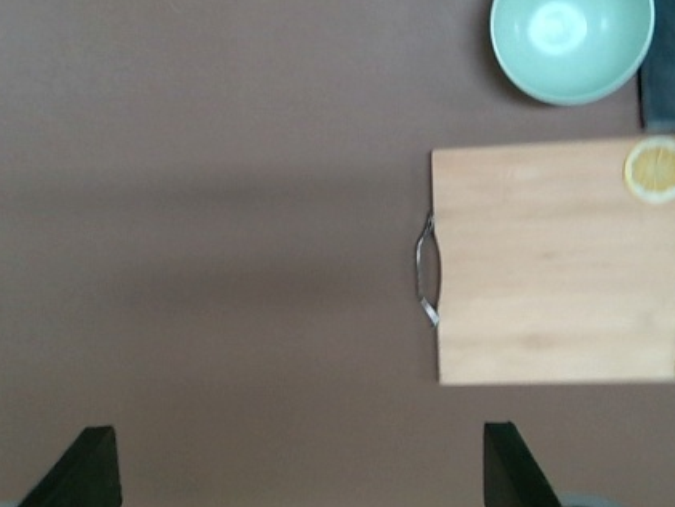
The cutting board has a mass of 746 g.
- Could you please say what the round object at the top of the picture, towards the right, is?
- It is a light green bowl.
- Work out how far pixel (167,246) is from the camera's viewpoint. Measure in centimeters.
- 63.9cm
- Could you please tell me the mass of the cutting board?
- The cutting board has a mass of 746 g.
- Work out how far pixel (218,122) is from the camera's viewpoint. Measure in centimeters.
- 60.2cm
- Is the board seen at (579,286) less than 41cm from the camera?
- Nope
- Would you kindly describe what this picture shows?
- A brown surface is seen from above with a light green bowl, a wooden cutting board holding a lemon slice, part of a dark item at the right edge, and two dark gripper fingers at the bottom.
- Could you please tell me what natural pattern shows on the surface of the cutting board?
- The cutting board shows a faint, pale wood grain.
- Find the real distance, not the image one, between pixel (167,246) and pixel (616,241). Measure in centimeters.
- 44.2cm
